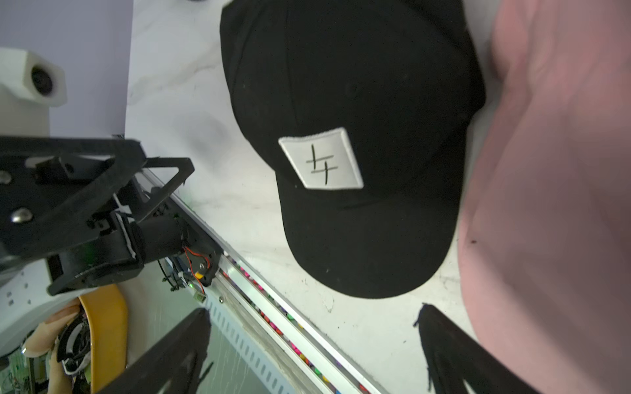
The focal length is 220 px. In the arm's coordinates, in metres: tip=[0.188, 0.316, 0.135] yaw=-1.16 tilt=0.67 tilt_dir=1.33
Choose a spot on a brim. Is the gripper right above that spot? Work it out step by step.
Brim: at (373, 249)
Where the gripper would land: (383, 246)
Error right in the picture ≈ -0.008 m
Error up in the picture ≈ -0.004 m
Picture right, in the arm's axes = (cos(yaw), sin(yaw)) = (cos(-1.16), sin(-1.16)) = (0.399, -0.917)
Picture up, in the arm's axes = (-sin(yaw), cos(yaw)) = (0.917, 0.399)
Move = error right × picture right + error up × picture up = -0.008 × (0.399, -0.917) + (-0.004) × (0.917, 0.399) = (-0.007, 0.006) m
Goal = tip + move = (0.188, 0.316) + (-0.007, 0.006) = (0.181, 0.322) m
Distance to move = √((-0.007)² + 0.006²) = 0.009 m
Lined up (within 0.02 m)? 0.009 < 0.02, so yes
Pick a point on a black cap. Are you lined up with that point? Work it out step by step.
Black cap: at (342, 60)
Where the gripper would land: (383, 246)
Error right in the picture ≈ -0.010 m
Error up in the picture ≈ 0.121 m
Picture right, in the arm's axes = (cos(yaw), sin(yaw)) = (cos(-1.16), sin(-1.16)) = (0.399, -0.917)
Picture up, in the arm's axes = (-sin(yaw), cos(yaw)) = (0.917, 0.399)
Move = error right × picture right + error up × picture up = -0.010 × (0.399, -0.917) + 0.121 × (0.917, 0.399) = (0.107, 0.057) m
Goal = tip + move = (0.188, 0.316) + (0.107, 0.057) = (0.295, 0.373) m
Distance to move = √(0.107² + 0.057²) = 0.121 m
Lined up (within 0.02 m)? 0.121 ≥ 0.02, so no
